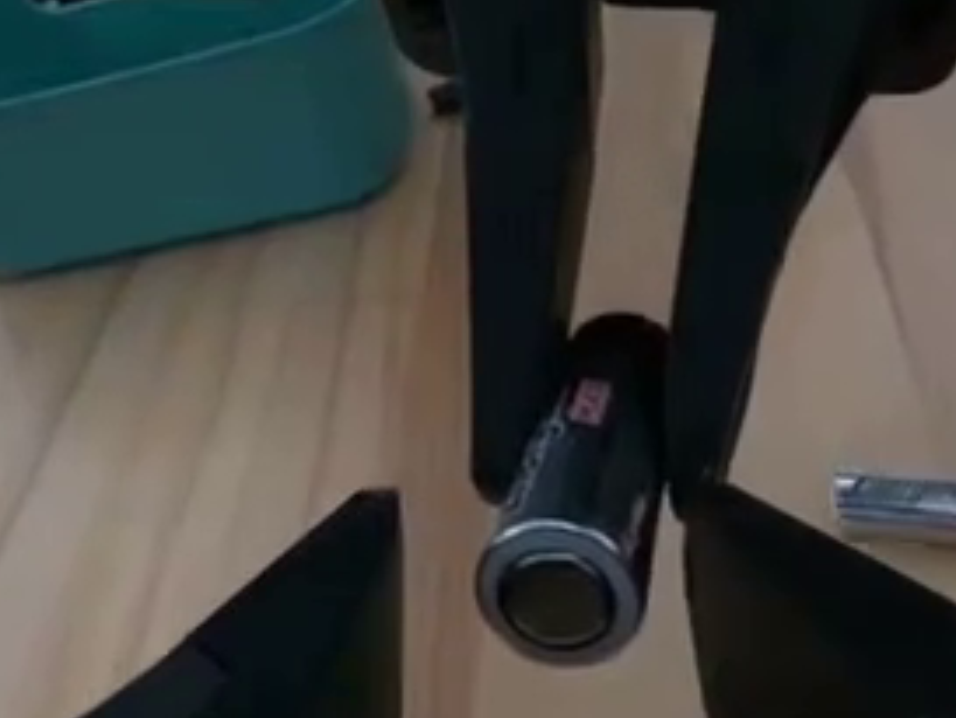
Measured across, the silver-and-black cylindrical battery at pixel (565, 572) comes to 1.3 cm.
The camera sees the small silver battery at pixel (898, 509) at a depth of 25.9 cm.
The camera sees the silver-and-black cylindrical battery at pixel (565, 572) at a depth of 9.0 cm.
